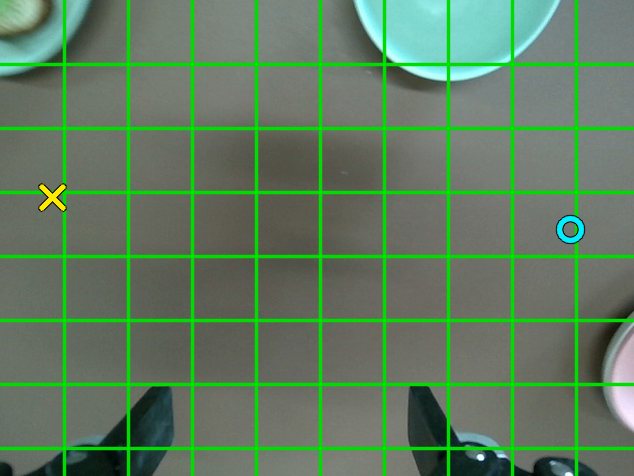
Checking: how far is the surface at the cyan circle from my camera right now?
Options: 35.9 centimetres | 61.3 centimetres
35.9 centimetres
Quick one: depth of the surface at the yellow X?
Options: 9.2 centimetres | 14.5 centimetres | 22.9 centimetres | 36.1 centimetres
36.1 centimetres
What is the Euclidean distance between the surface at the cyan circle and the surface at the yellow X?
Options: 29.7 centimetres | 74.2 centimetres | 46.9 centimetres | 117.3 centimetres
46.9 centimetres
